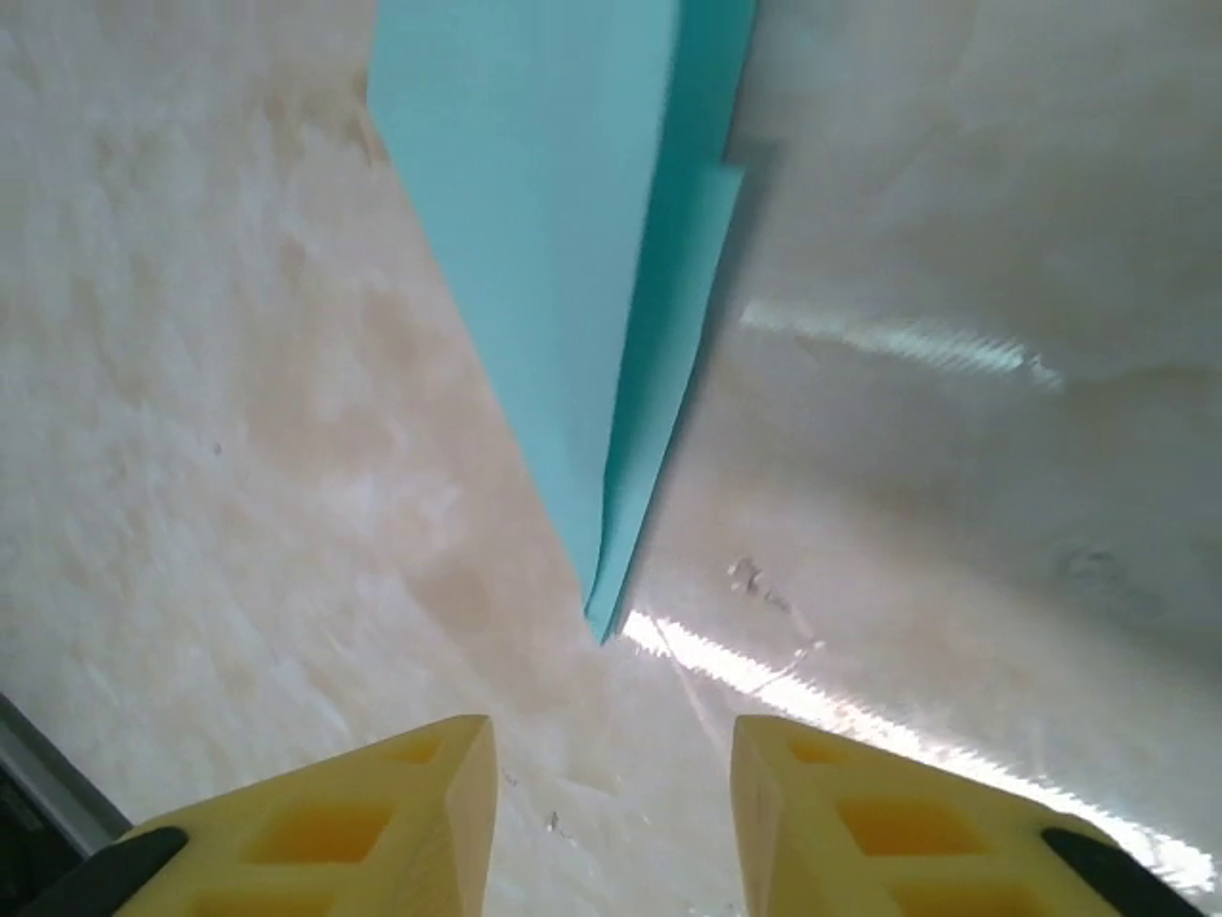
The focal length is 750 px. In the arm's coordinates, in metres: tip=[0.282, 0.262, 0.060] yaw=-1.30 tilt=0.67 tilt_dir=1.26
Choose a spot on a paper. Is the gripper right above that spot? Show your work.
Paper: at (575, 218)
Where the gripper would land: (773, 633)
Offset right in the picture ≈ -0.041 m
Offset up in the picture ≈ 0.079 m
Picture right, in the arm's axes = (cos(yaw), sin(yaw)) = (cos(-1.30), sin(-1.30)) = (0.267, -0.964)
Picture up, in the arm's axes = (-sin(yaw), cos(yaw)) = (0.964, 0.267)
Move = offset right · picture right + offset up · picture up = -0.041 · (0.267, -0.964) + 0.079 · (0.964, 0.267) = (0.065, 0.061) m
New position = tip + move = (0.282, 0.262) + (0.065, 0.061) = (0.347, 0.323) m
Length of the move = √(0.065² + 0.061²) = 0.089 m
Lined up (within 0.02 m)? 0.089 ≥ 0.02, so no
